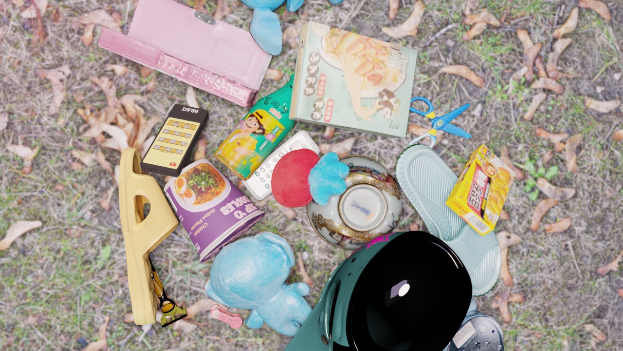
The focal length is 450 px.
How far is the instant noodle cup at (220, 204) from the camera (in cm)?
67.8
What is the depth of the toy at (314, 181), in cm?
67.5
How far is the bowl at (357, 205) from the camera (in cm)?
70.4
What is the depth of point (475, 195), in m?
0.692
